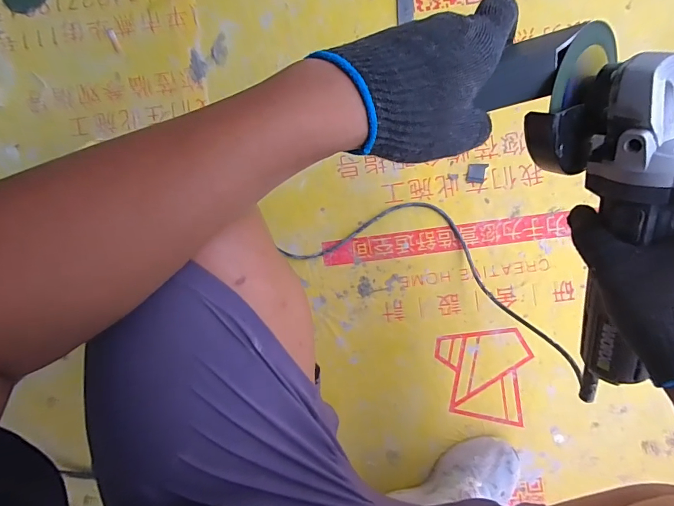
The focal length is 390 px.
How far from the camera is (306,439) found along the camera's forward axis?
324 millimetres

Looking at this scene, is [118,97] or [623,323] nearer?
[623,323]

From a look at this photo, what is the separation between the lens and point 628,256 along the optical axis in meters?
0.258

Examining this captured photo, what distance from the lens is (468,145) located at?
244mm

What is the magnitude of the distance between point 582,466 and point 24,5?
1.260 m

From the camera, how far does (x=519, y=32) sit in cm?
64.9

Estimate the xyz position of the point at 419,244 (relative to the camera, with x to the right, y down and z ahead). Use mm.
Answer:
(149, -16, 680)

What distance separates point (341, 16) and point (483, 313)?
1.876 feet

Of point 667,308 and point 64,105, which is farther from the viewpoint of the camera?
point 64,105

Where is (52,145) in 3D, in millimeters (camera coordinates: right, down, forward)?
(-523, -200, 737)

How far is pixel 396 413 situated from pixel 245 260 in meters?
0.544

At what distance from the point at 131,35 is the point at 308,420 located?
719mm

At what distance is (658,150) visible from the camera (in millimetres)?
229

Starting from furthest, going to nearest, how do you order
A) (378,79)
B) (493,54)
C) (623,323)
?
1. (623,323)
2. (493,54)
3. (378,79)

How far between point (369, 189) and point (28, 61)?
64.0 centimetres

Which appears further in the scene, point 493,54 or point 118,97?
point 118,97

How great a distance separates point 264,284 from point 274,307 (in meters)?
0.020

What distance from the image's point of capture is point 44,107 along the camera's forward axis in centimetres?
72.0

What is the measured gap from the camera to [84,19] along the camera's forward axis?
0.690 m

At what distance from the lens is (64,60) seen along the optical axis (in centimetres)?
69.6

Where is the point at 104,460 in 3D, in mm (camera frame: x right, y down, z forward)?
(-175, 156, 307)

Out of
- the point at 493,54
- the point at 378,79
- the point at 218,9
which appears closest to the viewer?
the point at 378,79

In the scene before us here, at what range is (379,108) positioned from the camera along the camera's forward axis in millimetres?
203
